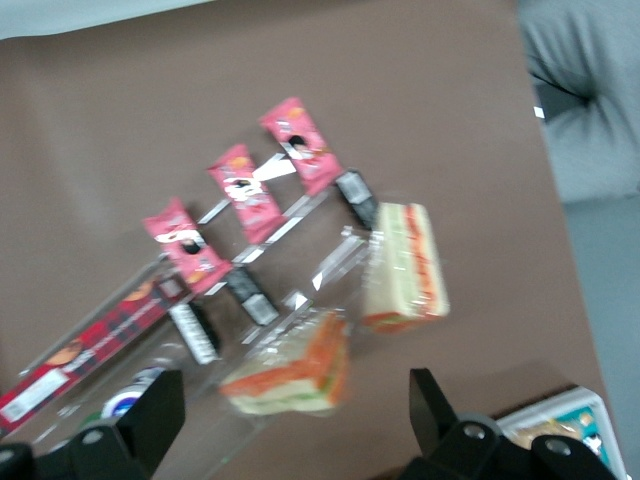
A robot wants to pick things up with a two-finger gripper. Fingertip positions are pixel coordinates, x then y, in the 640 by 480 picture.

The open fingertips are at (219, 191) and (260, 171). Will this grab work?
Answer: Yes

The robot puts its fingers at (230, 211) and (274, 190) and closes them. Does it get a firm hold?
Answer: Yes

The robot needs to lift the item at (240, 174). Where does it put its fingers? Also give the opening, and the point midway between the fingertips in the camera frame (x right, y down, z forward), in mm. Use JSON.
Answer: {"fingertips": [[227, 207], [270, 182]], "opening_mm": 69, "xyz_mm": [-104, -63, 536]}

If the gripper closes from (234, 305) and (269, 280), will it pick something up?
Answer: Yes

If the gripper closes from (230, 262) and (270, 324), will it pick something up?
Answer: No

